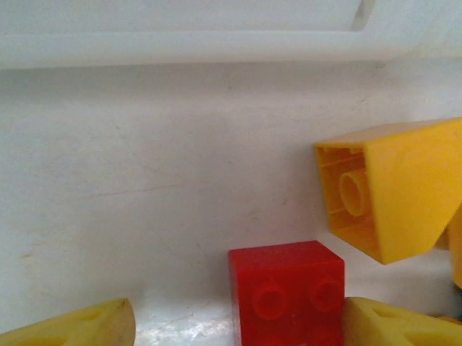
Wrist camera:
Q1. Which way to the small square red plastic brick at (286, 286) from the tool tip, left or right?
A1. right

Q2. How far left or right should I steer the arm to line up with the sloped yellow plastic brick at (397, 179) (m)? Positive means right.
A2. 0.038

